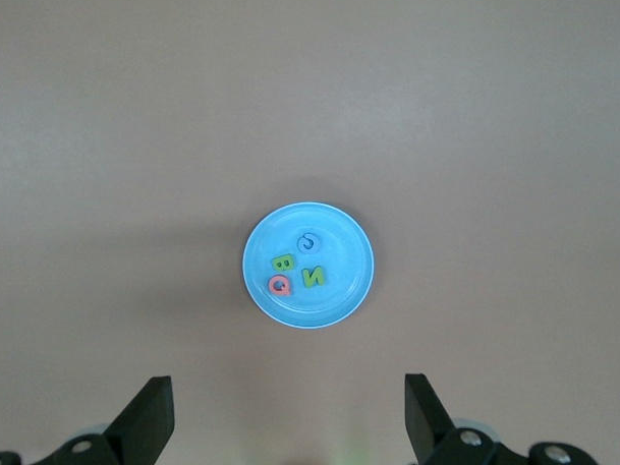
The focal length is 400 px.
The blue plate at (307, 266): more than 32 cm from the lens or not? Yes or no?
Yes

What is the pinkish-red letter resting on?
A blue plate

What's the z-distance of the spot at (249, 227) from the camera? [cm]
61.1 cm

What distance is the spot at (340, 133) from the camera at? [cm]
58.4 cm

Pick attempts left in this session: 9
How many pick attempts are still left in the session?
9 attempts

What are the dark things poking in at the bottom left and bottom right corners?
The gripper's two fingers

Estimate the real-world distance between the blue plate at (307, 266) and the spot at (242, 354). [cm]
18.7 cm

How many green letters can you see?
Two

